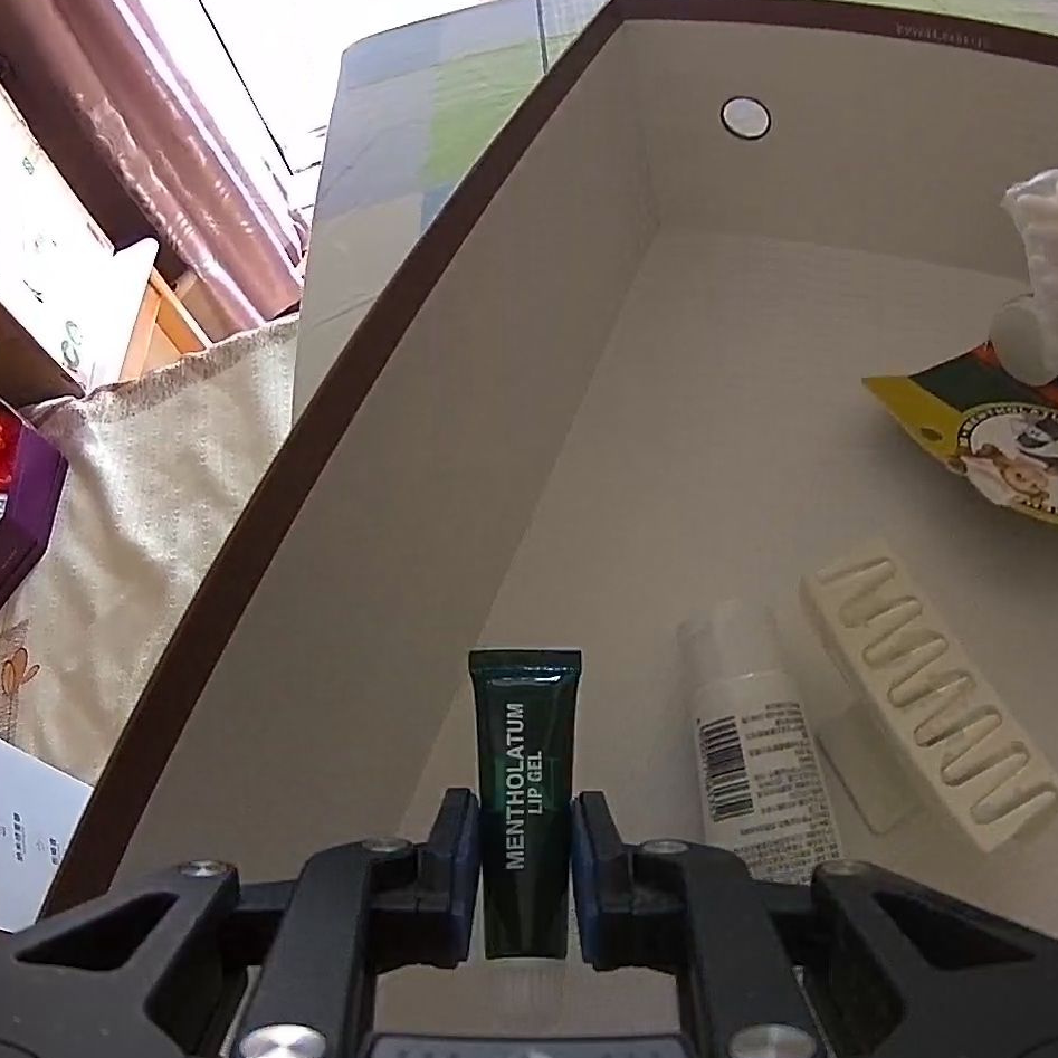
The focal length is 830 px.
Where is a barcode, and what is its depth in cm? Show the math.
Position in the image: (727, 769)
Opposite edges: (717, 720), (732, 817)
Apparent span = sqrt((732 - 717)**2 + (817 - 720)**2) = 98 px
Physical span ~ 2.5 cm
Depth = focal length * physical span / apparent span = 830 * 2.5 / 98 = 21.2 cm
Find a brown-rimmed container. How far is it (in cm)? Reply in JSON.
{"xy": [436, 265], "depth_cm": 19.4}
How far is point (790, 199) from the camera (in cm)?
30.8
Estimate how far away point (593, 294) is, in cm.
29.3
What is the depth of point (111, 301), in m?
1.073
